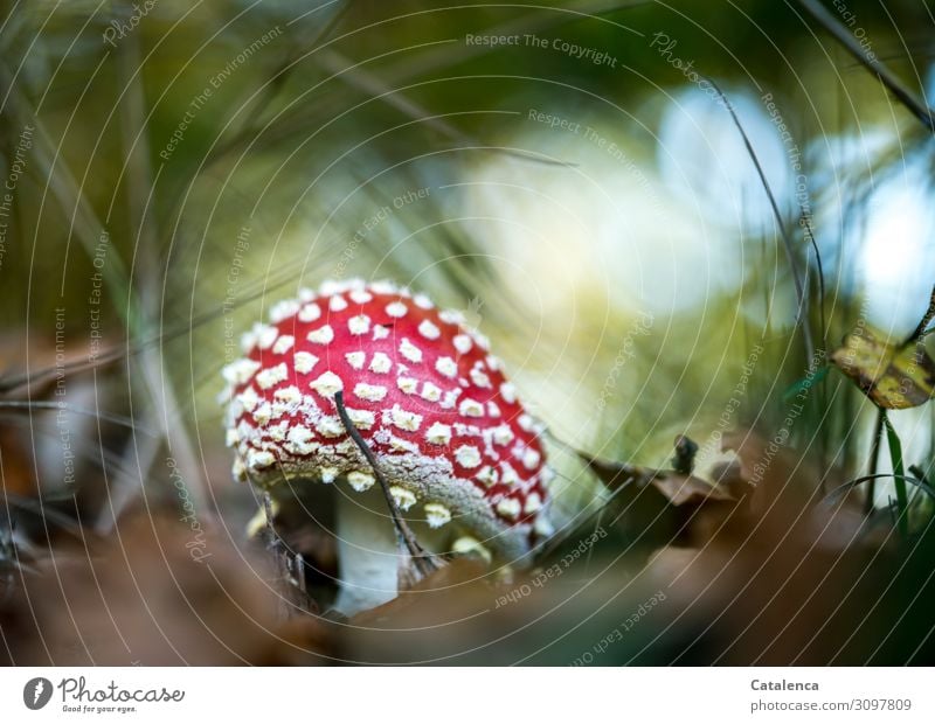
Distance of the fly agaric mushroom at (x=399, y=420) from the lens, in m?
0.239 m
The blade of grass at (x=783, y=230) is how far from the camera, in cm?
26.3 cm
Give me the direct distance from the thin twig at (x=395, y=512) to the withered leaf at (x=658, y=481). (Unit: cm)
6.0 cm
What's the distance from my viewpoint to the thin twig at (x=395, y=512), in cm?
24.2 cm
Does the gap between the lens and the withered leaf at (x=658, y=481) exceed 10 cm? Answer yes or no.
Yes
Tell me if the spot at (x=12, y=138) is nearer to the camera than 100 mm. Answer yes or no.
No
